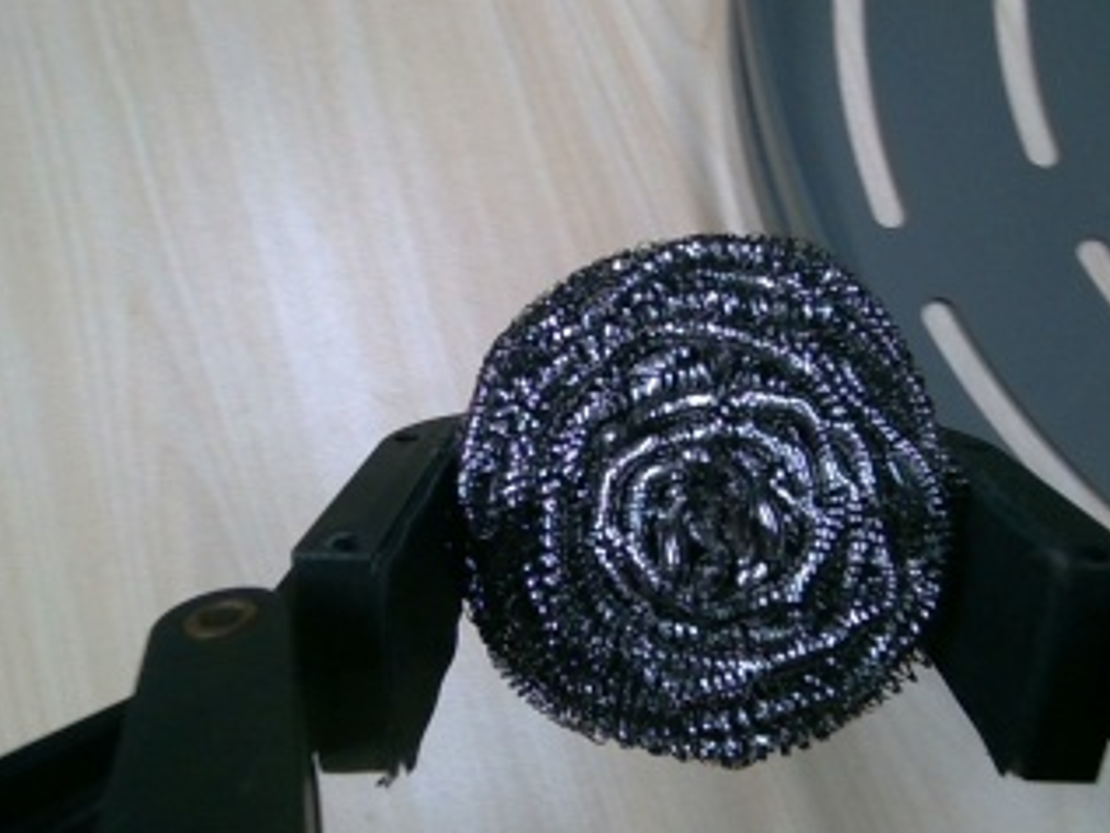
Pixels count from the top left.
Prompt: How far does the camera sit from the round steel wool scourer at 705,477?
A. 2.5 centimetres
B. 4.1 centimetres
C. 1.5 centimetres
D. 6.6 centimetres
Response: D. 6.6 centimetres

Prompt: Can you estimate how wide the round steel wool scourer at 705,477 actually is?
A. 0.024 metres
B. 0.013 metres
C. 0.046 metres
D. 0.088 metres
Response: C. 0.046 metres

